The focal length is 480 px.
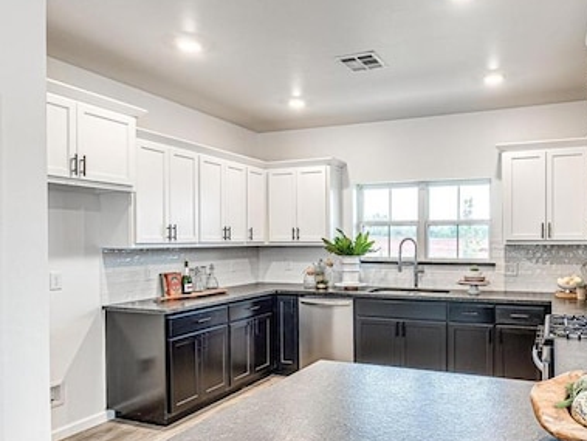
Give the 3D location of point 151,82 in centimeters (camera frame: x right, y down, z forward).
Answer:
(-115, -114, 438)

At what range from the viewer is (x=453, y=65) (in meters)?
3.59

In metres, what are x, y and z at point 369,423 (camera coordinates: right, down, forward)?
(0.21, 0.55, 1.27)

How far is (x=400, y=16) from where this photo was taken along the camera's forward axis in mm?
2871

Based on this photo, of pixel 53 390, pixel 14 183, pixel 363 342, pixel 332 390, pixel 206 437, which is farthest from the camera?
pixel 363 342

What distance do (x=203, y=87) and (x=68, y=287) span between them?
1.96 metres

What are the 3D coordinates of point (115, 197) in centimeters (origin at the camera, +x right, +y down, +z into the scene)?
(-136, -17, 410)

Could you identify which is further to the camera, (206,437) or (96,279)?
(96,279)

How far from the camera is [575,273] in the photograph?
4158 mm

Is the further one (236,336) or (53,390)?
(236,336)

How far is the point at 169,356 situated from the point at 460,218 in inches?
122

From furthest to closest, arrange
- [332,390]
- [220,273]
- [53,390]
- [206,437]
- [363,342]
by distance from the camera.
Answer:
[220,273], [363,342], [53,390], [332,390], [206,437]

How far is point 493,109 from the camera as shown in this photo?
15.3 feet

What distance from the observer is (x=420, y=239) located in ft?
16.7

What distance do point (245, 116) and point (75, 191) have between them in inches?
81.6

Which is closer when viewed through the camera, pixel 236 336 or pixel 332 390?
pixel 332 390

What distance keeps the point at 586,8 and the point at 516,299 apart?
7.36ft

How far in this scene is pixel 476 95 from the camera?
4274 mm

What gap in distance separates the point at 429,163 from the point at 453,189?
37cm

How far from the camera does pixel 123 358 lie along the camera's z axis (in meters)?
4.04

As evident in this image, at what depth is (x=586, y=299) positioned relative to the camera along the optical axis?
3719 mm

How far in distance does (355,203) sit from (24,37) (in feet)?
11.4

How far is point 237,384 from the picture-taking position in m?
4.54
